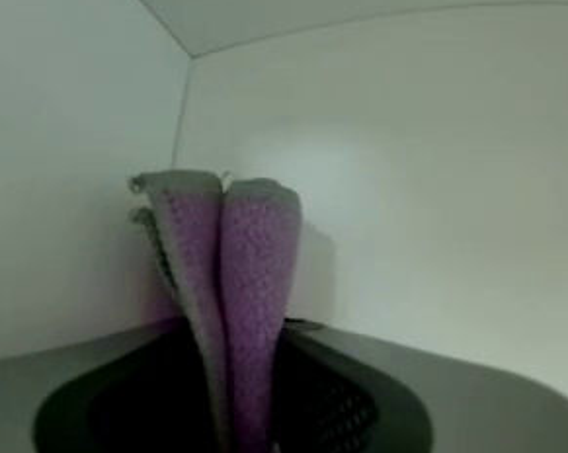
| Euclidean distance the surface at column 365, row 260 to the surface at column 262, row 116 (mm) | 85 |
| Euclidean distance the surface at column 268, row 2 to the fuzzy purple cloth seen at column 244, row 247 (mm) | 127 |
| lens-to-surface at column 494, row 164 distance (mm) | 109 |
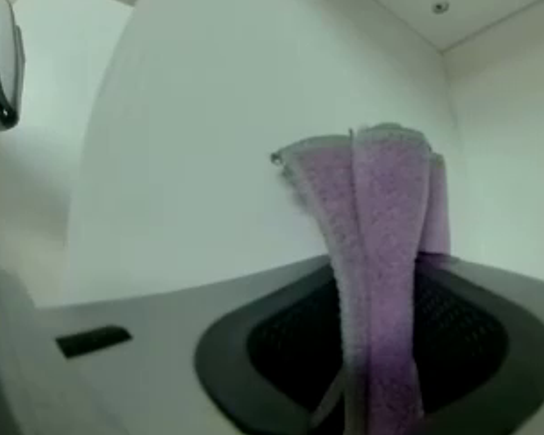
| Euclidean distance the surface at column 501, row 108 to the purple cloth seen at column 381, row 241 (mm) | 183 |
| Euclidean distance the surface at column 444, row 15 to the surface at column 254, row 63 (mm) | 178 |
| lens-to-purple cloth seen at column 381, row 241 distance (mm) | 90 |
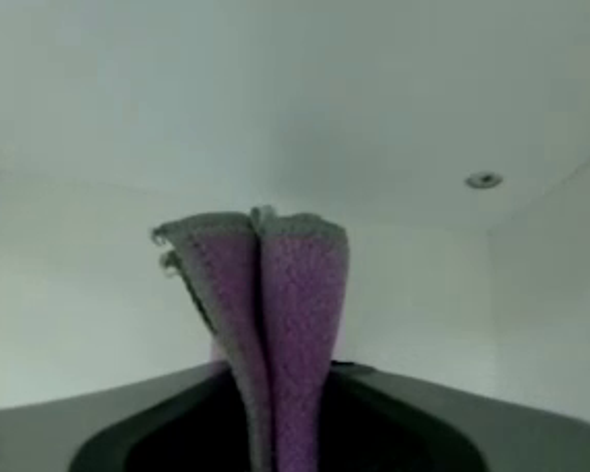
| Euclidean distance the folded purple cloth seen at column 282, row 323 to the surface at column 32, row 63 (mm) | 146 |
| Euclidean distance the surface at column 315, row 435 to the surface at column 290, row 121 (mm) | 115 |
| lens-to-folded purple cloth seen at column 282, row 323 distance (mm) | 93 |
